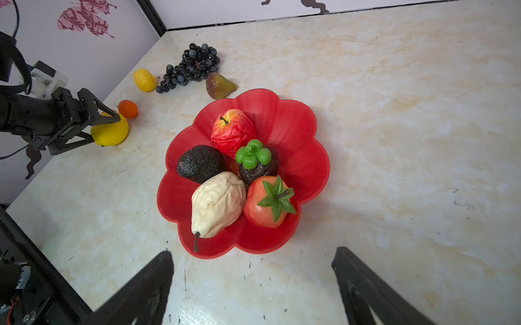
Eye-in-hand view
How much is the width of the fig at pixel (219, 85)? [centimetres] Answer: Approximately 5.5 cm
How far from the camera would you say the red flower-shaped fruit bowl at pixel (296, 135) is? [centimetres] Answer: Approximately 28.2 cm
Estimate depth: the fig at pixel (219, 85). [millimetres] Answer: Approximately 388 mm
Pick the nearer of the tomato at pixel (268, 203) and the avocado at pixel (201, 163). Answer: The tomato
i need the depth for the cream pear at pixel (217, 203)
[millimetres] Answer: Approximately 221 mm
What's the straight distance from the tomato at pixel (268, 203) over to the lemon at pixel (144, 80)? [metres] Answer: Approximately 0.490 m
